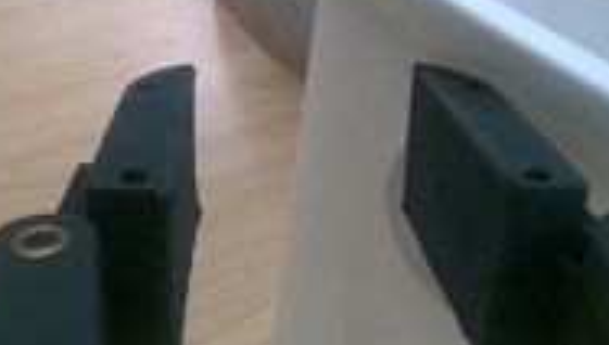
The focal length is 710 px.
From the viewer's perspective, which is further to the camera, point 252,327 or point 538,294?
point 252,327

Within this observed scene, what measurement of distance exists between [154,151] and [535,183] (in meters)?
0.041

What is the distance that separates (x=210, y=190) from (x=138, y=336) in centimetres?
19.7

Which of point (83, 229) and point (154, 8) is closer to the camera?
point (83, 229)

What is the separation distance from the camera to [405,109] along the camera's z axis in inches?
4.49

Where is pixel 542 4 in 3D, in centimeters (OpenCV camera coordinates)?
(7.0, -5.0, 21.4)

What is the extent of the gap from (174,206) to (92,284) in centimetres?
1.7

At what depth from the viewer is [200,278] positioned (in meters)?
0.248

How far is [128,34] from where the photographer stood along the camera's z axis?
343mm

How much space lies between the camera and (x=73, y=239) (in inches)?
2.75

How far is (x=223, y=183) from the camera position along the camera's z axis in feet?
0.925

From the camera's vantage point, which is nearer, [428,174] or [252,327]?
[428,174]

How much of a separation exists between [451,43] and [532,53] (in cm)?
1.1

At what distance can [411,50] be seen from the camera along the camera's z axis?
0.104 meters

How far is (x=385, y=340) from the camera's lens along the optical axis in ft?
0.509

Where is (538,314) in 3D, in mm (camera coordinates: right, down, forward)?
(24, 14, 79)

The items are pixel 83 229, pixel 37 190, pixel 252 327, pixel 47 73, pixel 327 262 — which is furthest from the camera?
pixel 47 73

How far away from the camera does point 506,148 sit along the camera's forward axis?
78mm

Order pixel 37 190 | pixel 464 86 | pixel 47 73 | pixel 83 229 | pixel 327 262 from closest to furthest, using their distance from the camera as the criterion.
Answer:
1. pixel 83 229
2. pixel 464 86
3. pixel 327 262
4. pixel 37 190
5. pixel 47 73

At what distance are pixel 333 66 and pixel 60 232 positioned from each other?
0.072 meters

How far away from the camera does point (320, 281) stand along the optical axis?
17.3 cm

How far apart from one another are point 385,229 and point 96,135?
0.184 metres

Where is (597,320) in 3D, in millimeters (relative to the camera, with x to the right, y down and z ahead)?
(27, 13, 70)
